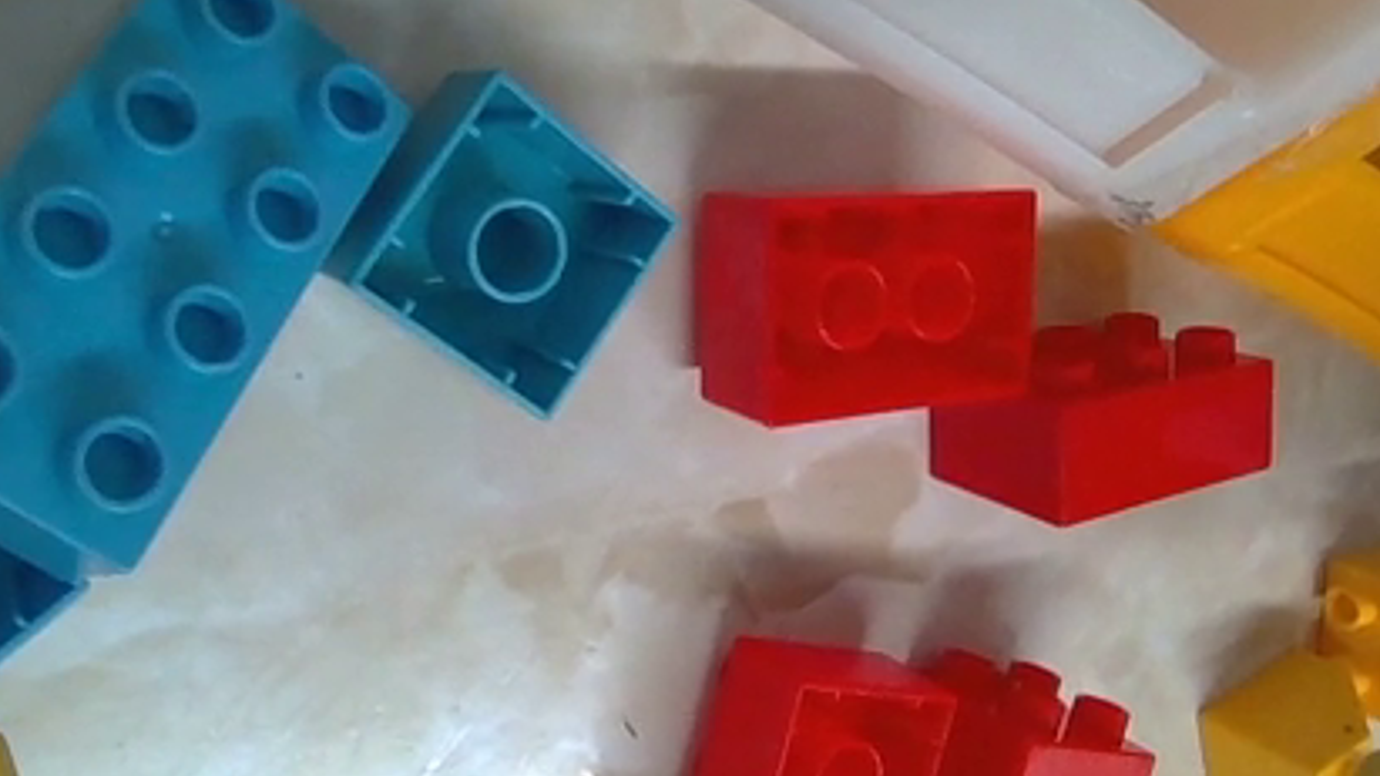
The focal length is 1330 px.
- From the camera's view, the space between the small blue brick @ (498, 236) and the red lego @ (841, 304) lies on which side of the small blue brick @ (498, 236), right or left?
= right
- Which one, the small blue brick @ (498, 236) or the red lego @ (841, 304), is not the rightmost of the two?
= the small blue brick
